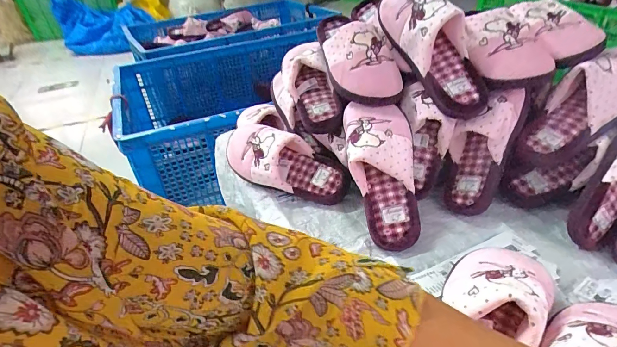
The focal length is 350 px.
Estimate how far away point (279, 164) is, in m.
0.577
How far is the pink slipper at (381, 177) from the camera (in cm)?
53.5
